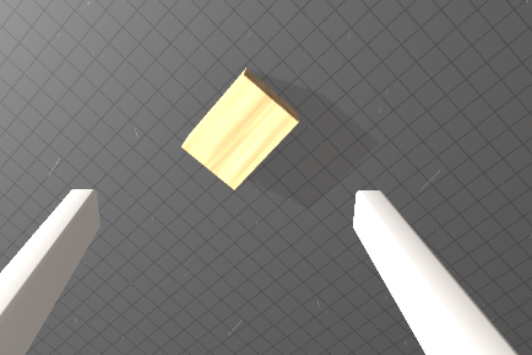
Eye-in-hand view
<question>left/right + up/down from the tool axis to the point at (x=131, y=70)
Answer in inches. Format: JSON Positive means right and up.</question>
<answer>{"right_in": -2.7, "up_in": 1.1}</answer>
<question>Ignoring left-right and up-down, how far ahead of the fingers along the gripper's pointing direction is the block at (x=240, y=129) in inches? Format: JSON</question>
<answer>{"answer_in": 4.8}</answer>
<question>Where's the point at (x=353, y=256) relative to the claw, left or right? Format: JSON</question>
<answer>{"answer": "right"}</answer>
